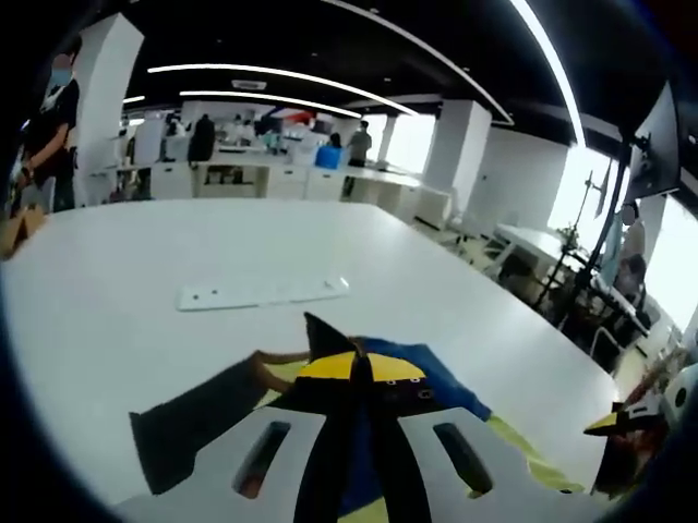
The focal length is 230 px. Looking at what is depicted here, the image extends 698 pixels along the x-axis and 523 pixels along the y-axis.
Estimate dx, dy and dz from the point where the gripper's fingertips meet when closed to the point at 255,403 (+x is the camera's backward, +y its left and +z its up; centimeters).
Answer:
(-5.5, 10.0, -9.5)

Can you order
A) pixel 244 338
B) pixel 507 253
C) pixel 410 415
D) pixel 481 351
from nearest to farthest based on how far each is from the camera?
pixel 410 415
pixel 244 338
pixel 481 351
pixel 507 253

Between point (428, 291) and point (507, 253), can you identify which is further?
point (507, 253)

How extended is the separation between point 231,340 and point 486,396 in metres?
0.347

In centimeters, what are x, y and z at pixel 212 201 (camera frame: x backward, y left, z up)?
(-68.1, 51.9, 19.9)

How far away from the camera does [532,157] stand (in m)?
3.129

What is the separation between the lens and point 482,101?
3025 mm

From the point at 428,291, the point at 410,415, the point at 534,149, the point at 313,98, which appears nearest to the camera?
the point at 410,415

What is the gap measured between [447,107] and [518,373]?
15.071ft

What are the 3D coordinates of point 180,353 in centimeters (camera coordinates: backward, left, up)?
(-19.8, 21.5, -11.6)

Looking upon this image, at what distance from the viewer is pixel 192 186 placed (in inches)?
63.28

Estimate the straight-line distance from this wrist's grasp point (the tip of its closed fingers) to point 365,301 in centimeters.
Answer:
27.2

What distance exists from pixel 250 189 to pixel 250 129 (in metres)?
1.982

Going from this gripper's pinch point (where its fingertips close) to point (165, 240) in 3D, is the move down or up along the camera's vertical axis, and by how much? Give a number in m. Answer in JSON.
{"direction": "up", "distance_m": 0.090}

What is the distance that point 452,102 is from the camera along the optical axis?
3.351 meters

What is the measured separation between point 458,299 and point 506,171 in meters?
4.459

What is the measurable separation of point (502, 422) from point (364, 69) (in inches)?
186.46

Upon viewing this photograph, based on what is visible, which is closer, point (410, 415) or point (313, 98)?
point (410, 415)

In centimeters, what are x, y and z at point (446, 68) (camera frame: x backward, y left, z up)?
(-240.0, -130.1, 282.4)

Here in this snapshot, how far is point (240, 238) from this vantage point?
491 millimetres

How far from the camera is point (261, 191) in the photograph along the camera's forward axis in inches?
87.14

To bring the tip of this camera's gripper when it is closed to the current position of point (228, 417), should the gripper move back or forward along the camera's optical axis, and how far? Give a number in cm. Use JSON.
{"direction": "forward", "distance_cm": 2.9}

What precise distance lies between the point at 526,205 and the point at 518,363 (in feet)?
14.179

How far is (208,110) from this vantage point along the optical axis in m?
3.982

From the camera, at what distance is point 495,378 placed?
0.886ft

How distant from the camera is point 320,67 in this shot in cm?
330.2
